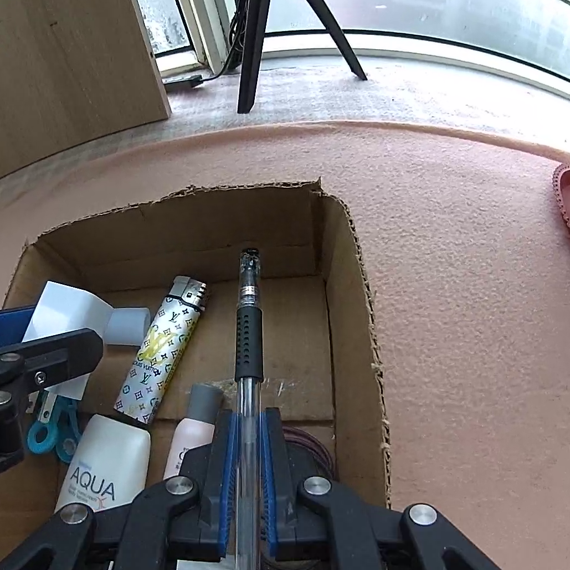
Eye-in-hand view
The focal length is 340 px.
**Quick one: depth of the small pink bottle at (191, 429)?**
14.5 centimeters.

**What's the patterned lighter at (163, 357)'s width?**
2.2 centimeters.

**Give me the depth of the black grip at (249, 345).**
12.3 centimeters.

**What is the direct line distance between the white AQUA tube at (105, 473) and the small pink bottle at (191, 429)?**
4.6 centimeters.

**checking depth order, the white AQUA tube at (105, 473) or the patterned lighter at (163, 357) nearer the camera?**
The white AQUA tube.

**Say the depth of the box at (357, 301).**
12.0 centimeters.

